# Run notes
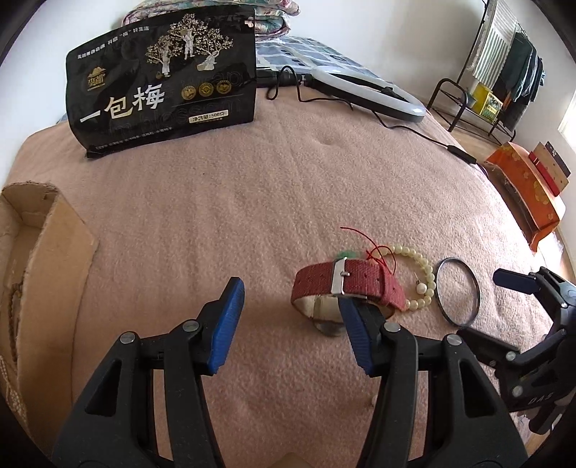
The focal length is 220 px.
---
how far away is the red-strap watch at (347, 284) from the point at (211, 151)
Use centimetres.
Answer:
19.0
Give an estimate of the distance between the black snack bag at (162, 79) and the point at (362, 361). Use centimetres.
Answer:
28.8
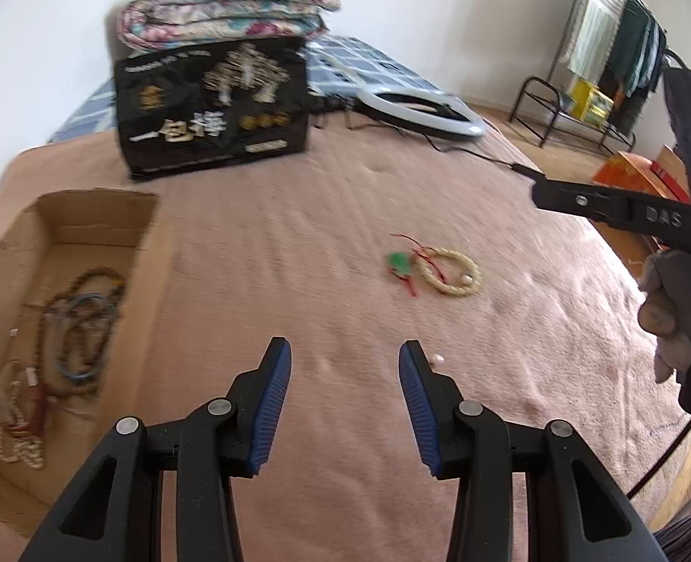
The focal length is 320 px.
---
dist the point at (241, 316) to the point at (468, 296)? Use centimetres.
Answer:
19.7
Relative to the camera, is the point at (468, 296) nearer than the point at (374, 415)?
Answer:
no
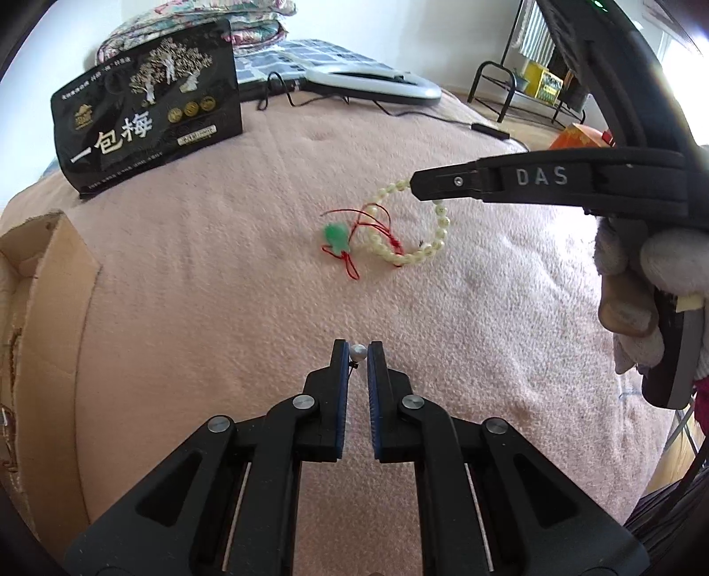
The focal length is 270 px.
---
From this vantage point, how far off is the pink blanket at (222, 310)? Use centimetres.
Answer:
15.2
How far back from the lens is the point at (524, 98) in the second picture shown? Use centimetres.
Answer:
171.8
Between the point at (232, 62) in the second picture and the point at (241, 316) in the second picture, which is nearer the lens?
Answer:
point at (241, 316) in the second picture
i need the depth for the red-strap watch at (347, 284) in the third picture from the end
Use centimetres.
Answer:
9.5
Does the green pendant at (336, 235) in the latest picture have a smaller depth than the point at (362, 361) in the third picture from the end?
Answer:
no
